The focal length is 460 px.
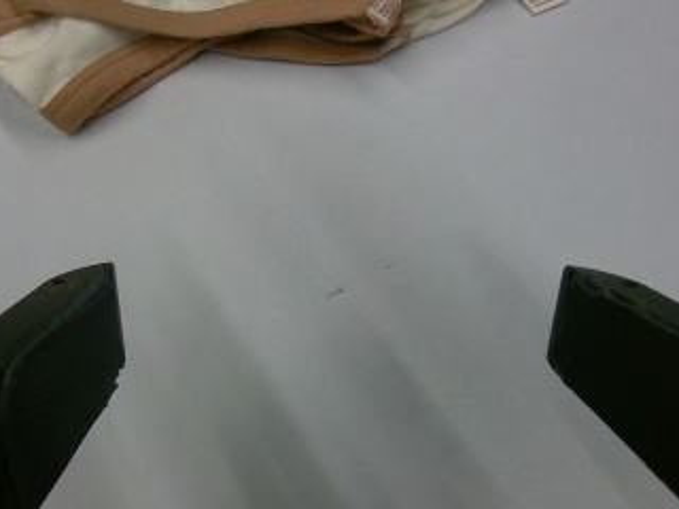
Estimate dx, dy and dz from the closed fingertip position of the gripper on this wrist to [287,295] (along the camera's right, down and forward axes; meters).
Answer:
(-0.014, 0.004, 0.025)

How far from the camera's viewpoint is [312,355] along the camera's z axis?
0.431 ft

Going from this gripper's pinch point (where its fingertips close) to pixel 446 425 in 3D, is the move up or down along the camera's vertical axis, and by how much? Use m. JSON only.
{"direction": "down", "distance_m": 0.038}

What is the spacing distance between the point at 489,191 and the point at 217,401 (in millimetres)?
109

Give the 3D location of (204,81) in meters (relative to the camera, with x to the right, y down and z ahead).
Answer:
(-0.050, -0.064, 0.165)

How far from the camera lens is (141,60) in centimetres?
15.8

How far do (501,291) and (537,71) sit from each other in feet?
0.303

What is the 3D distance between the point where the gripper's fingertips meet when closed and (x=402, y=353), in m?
0.035

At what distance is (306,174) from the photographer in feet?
0.505

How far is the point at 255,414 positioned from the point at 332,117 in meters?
0.103

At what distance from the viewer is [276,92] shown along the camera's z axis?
0.546 ft

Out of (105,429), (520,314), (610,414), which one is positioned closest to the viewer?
(610,414)

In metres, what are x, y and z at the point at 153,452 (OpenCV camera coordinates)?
(-0.049, 0.053, 0.117)

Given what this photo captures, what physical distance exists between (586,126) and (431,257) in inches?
3.15

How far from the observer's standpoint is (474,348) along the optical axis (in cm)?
13.7

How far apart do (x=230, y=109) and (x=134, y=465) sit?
11.8 cm

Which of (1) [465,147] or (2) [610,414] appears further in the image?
(1) [465,147]

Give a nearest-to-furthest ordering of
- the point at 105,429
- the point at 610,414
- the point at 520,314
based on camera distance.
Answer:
the point at 610,414 → the point at 105,429 → the point at 520,314

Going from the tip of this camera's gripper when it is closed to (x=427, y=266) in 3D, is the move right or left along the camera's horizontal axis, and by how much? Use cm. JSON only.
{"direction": "right", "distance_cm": 2.9}

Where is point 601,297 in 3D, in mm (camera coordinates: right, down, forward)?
(45, 8, 84)

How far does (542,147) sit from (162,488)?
0.527ft

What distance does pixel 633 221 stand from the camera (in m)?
0.159

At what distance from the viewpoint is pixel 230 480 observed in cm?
11.7

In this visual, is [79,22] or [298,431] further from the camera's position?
[79,22]

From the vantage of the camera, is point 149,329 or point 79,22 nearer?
point 149,329

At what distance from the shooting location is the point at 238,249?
14.1 centimetres

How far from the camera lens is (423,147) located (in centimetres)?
16.3
